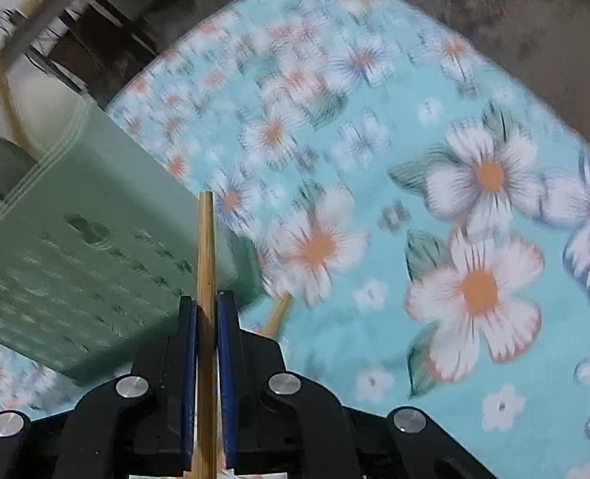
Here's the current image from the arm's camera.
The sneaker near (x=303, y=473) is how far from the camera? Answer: Sneaker not found
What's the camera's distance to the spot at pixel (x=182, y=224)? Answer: 198mm
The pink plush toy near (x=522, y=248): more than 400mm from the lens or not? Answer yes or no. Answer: Not in the image
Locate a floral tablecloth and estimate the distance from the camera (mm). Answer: (x=472, y=234), 182mm
